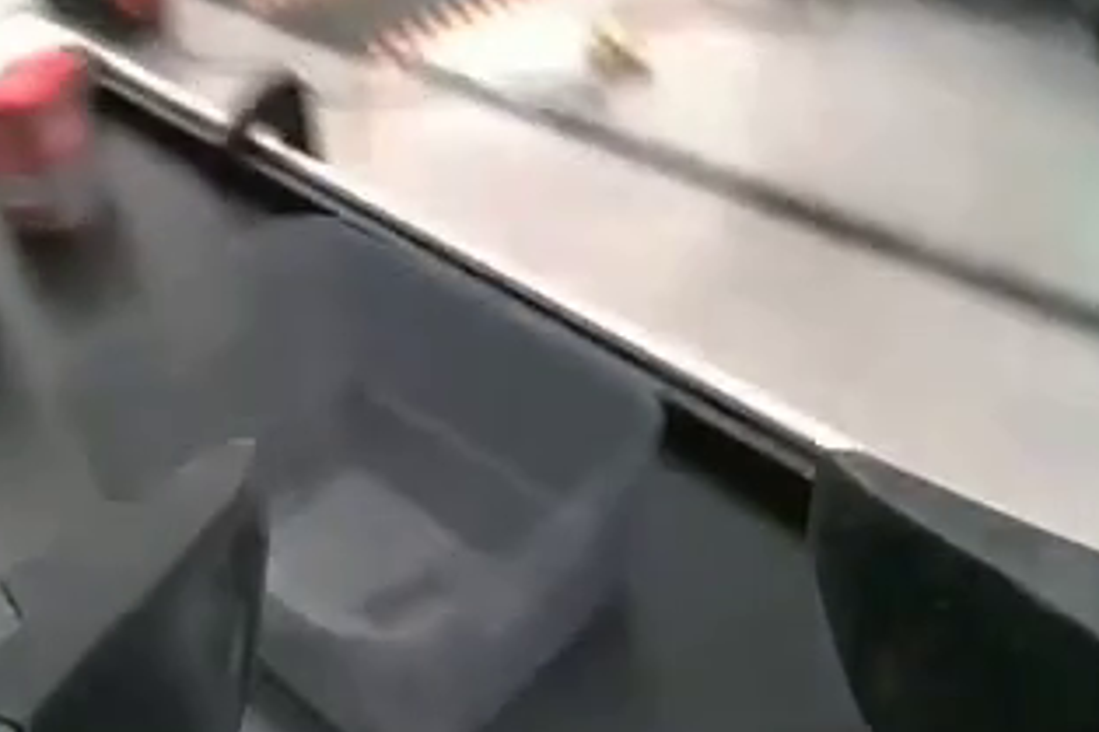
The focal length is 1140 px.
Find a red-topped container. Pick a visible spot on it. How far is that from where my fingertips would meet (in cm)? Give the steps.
Where the fingertips would meet: at (542, 498), depth ~ 10.9 cm
Red-topped container: at (29, 120), depth ~ 63.4 cm
Forward = object depth - fingertip depth = 63.4 - 10.9 = 52.5 cm
Right of the fingertips ~ -23.5 cm
Down from the fingertips ~ -12.1 cm
Distance = sqrt(forward**2 + right**2 + down**2) = sqrt(52.5**2 + (-23.5)**2 + (-12.1)**2) = 58.8 cm
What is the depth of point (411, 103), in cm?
261.3
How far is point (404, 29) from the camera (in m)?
2.65
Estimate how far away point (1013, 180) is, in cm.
210.6
